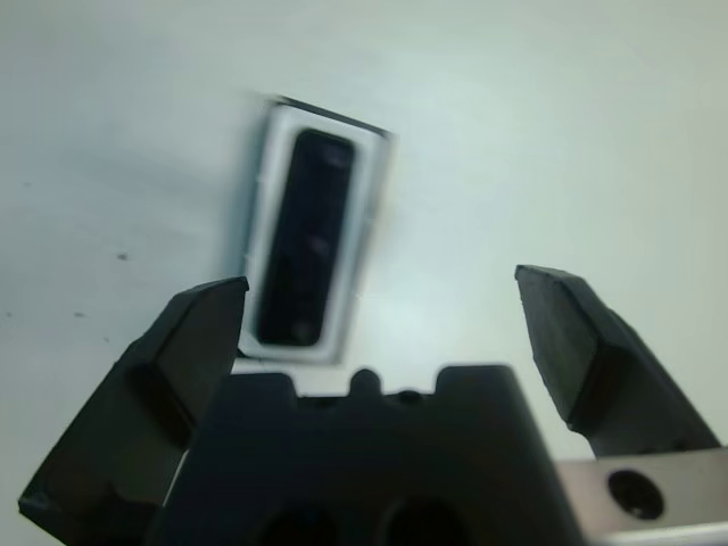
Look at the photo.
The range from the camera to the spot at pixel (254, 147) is 5.8in.
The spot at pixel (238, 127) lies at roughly 5.6in from the camera.
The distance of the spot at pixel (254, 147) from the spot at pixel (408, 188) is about 3.0in.
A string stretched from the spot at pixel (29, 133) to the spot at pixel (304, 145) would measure 4.0in.
